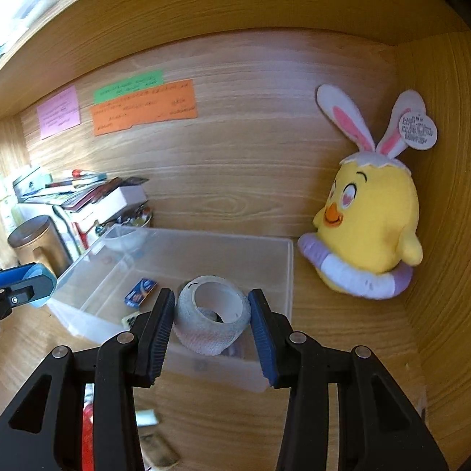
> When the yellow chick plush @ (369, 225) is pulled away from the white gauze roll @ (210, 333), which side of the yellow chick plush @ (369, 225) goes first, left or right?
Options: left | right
right
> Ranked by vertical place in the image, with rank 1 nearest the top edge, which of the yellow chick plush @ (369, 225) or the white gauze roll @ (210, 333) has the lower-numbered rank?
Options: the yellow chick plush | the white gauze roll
the yellow chick plush
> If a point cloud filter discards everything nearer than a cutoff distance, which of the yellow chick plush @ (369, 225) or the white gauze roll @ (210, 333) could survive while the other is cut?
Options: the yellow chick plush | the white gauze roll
the yellow chick plush
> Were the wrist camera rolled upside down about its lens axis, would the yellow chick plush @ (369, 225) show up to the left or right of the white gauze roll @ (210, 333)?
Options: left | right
left
